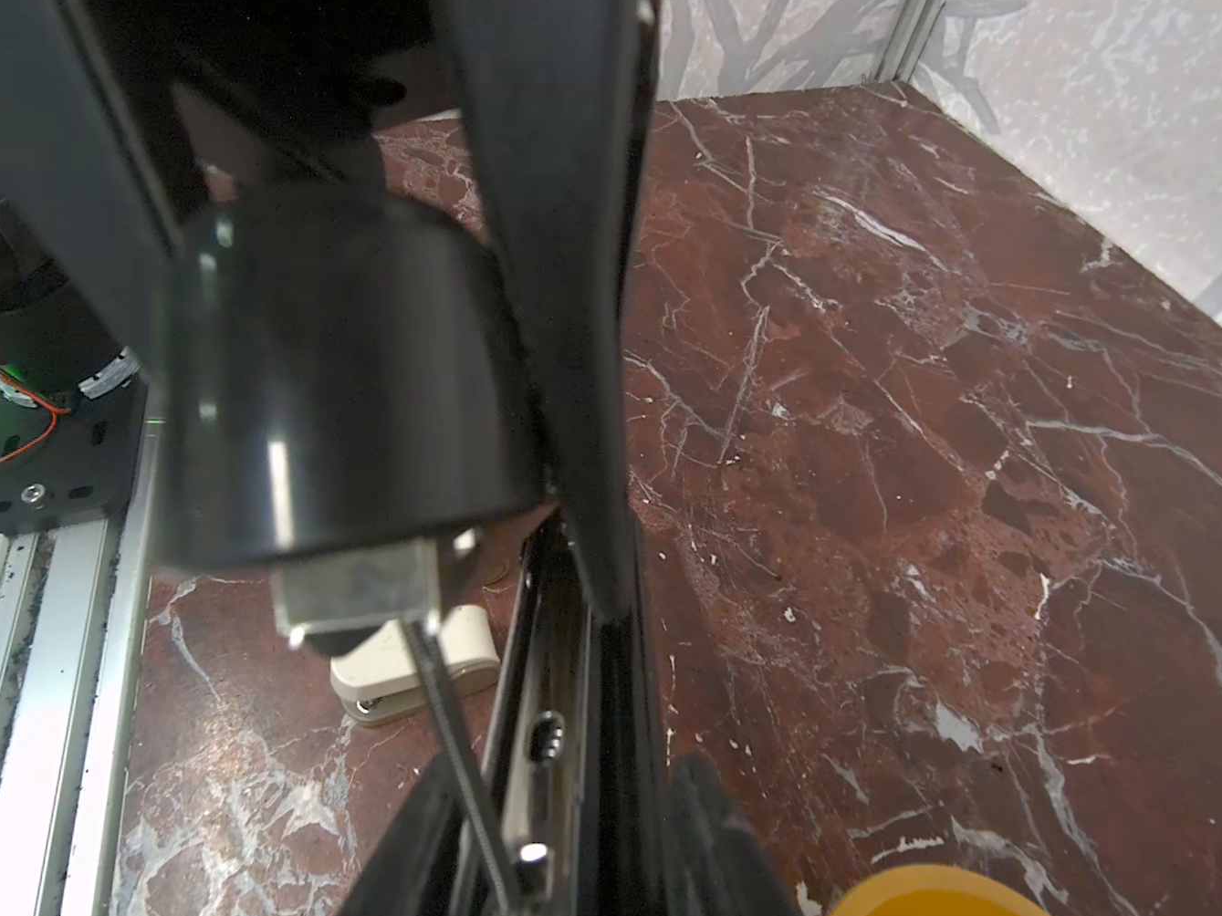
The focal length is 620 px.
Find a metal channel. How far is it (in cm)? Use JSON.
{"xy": [13, 910], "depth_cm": 21.4}
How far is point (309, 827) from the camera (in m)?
0.23
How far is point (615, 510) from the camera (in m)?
0.06
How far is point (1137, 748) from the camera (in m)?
0.27
